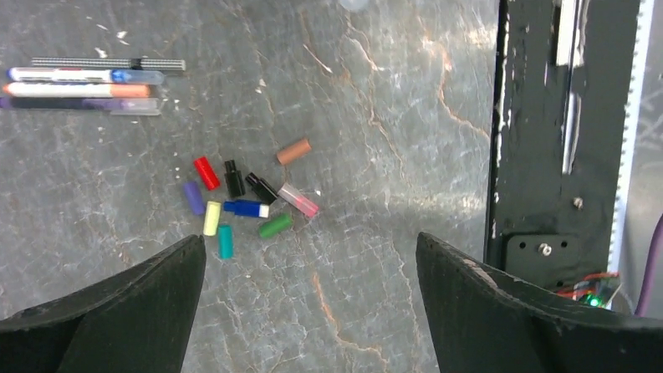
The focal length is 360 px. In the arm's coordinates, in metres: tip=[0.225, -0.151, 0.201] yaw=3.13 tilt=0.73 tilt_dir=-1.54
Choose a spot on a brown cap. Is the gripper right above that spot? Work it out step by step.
Brown cap: pixel (292, 152)
Spot straight below the gripper: (318, 186)
Offset right in the picture: about -0.023 m
Offset up in the picture: about 0.032 m
Picture right, in the arm's axes = (cos(yaw), sin(yaw)) = (cos(3.13), sin(3.13)) = (-1.000, 0.012)
Picture up, in the arm's axes = (-sin(yaw), cos(yaw)) = (-0.012, -1.000)
Move = offset right * picture right + offset up * picture up = -0.023 * (-1.000, 0.012) + 0.032 * (-0.012, -1.000) = (0.023, -0.032) m
New position = tip + move = (0.225, -0.151) + (0.023, -0.032) = (0.248, -0.183) m
Distance to move = sqrt(0.023^2 + (-0.032)^2) = 0.039 m
Lined up (within 0.02 m)? 0.039 >= 0.02, so no
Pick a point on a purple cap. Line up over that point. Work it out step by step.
Purple cap: pixel (194, 196)
Spot straight below the gripper: (318, 186)
Offset right in the picture: about -0.112 m
Offset up in the picture: about -0.007 m
Picture right, in the arm's axes = (cos(yaw), sin(yaw)) = (cos(3.13), sin(3.13)) = (-1.000, 0.012)
Picture up, in the arm's axes = (-sin(yaw), cos(yaw)) = (-0.012, -1.000)
Move = offset right * picture right + offset up * picture up = -0.112 * (-1.000, 0.012) + (-0.007) * (-0.012, -1.000) = (0.112, 0.006) m
New position = tip + move = (0.225, -0.151) + (0.112, 0.006) = (0.337, -0.145) m
Distance to move = sqrt(0.112^2 + 0.006^2) = 0.112 m
Lined up to begin with (within 0.02 m)? 0.112 >= 0.02, so no
